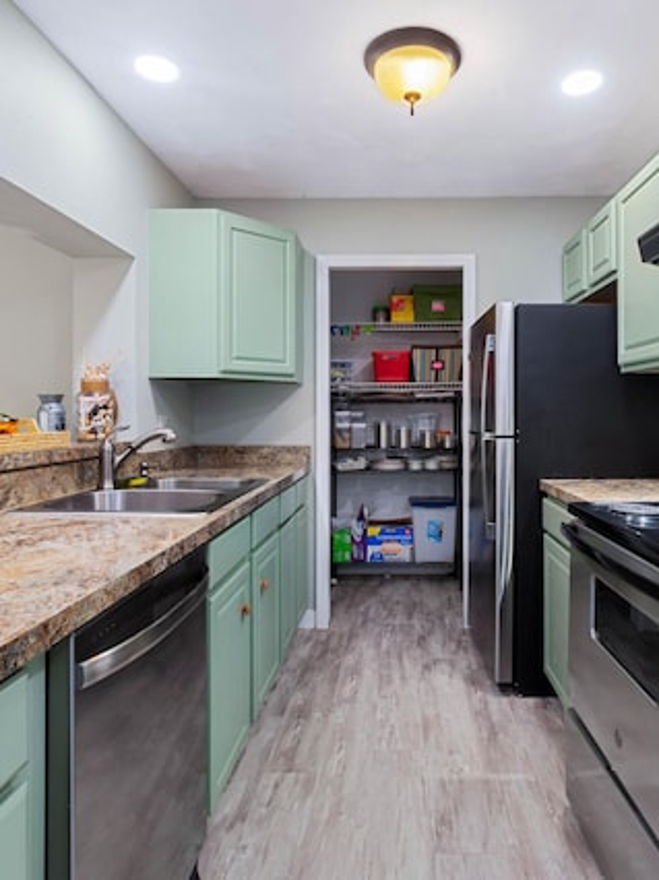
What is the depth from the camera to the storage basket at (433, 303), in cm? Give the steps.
Edge pixels: (413, 303), (462, 303)
Actual size across the view: about 33.9 cm
Apparent size = 462 - 413 = 49 px
Focal length: about 550 px
Depth = focal length * actual size / apparent size = 550 * 33.9 / 49 = 380.5 cm
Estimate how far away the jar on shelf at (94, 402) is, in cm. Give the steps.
Edge pixels: (98, 364), (97, 439)
Actual size across the view: about 31.7 cm
Apparent size = sqrt((98 - 97)^2 + (439 - 364)^2) = 75 px
Depth = focal length * actual size / apparent size = 550 * 31.7 / 75 = 232.5 cm
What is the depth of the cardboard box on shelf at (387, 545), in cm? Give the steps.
Edge pixels: (362, 541), (413, 541)
Actual size across the view: about 36.6 cm
Apparent size = 413 - 362 = 51 px
Depth = focal length * actual size / apparent size = 550 * 36.6 / 51 = 394.7 cm
